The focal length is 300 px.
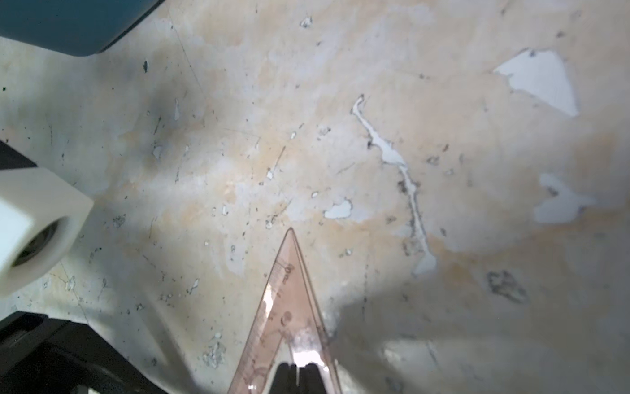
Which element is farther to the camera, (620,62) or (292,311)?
(292,311)

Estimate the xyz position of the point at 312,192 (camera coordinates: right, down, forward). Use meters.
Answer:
(-0.001, -0.001, 0.113)

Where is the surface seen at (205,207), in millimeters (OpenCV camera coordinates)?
(-52, 5, 139)

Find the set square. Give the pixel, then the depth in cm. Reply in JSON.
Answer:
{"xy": [283, 300], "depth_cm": 11.8}

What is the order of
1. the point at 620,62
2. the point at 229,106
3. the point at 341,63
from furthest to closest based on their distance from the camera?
1. the point at 229,106
2. the point at 341,63
3. the point at 620,62

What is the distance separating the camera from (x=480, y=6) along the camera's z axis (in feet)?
0.293

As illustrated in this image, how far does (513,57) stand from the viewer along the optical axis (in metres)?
0.085

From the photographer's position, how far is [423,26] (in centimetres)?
9.6

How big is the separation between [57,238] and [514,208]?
13.7 cm

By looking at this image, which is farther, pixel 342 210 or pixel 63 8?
pixel 63 8

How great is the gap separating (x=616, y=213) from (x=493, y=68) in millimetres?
44

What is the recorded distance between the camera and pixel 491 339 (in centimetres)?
8.6

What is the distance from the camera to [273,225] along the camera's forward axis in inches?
4.76

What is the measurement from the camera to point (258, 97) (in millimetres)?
126

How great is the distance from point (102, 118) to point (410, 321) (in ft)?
0.685

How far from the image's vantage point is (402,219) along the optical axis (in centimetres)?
9.8

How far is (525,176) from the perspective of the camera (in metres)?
0.084

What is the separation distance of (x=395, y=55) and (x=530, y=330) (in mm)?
83
